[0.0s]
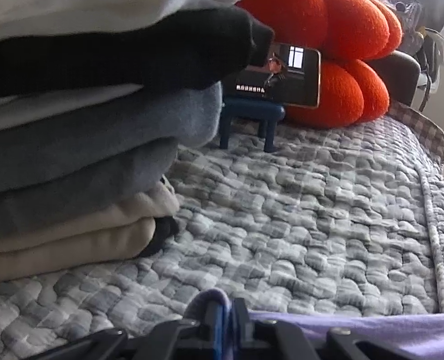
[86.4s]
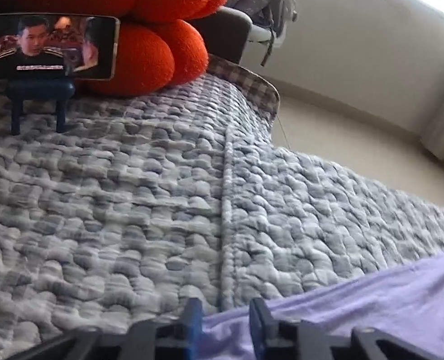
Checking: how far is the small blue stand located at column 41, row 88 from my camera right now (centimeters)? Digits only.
30.8

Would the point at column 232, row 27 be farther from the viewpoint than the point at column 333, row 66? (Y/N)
N

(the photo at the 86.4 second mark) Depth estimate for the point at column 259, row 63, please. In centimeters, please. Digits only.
222.1

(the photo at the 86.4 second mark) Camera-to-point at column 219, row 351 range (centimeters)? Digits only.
15.8

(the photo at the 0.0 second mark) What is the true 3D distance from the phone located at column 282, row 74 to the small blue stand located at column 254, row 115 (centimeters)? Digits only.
6.4

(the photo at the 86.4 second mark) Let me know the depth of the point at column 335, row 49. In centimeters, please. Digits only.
214.1

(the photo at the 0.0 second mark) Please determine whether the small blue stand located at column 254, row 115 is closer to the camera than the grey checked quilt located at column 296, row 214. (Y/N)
N

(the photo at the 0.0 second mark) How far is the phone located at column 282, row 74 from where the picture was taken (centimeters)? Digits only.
38.4

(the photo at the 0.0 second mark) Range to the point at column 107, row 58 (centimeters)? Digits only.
12.4

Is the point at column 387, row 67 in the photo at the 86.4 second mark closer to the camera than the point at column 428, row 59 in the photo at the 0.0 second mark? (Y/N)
N

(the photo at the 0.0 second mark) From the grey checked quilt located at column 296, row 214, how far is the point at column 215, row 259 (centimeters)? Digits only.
8.7

